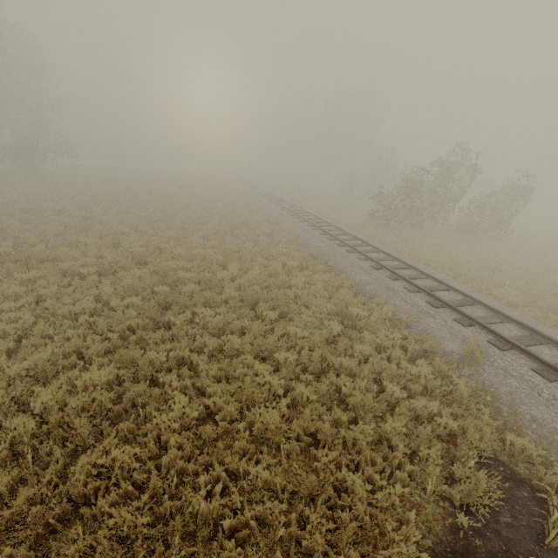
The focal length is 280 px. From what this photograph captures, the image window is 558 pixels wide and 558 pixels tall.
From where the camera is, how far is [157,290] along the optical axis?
32.4 feet

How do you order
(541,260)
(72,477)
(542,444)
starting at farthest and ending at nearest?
(541,260) → (542,444) → (72,477)

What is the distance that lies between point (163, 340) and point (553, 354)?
438 inches

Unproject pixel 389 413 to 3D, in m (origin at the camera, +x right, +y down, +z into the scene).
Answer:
(2.36, 2.88, 5.97)

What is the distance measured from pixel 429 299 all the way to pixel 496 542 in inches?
299

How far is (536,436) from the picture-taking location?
580 centimetres

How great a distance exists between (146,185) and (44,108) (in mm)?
12756

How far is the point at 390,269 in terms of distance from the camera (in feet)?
42.3

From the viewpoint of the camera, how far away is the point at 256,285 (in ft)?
37.1

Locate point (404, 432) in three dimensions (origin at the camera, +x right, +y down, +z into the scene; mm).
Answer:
(2447, 2993, 5457)

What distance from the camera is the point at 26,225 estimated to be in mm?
15812

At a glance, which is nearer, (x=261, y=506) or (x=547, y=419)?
(x=261, y=506)

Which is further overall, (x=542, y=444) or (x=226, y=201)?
(x=226, y=201)

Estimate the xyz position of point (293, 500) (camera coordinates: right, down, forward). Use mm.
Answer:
(237, 3636, 4590)

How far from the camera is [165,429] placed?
523cm

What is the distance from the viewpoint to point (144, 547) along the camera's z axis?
3873mm

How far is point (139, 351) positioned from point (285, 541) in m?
5.10

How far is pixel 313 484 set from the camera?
4449 millimetres

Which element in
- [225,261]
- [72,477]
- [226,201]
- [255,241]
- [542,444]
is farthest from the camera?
[226,201]

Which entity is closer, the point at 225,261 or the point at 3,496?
the point at 3,496
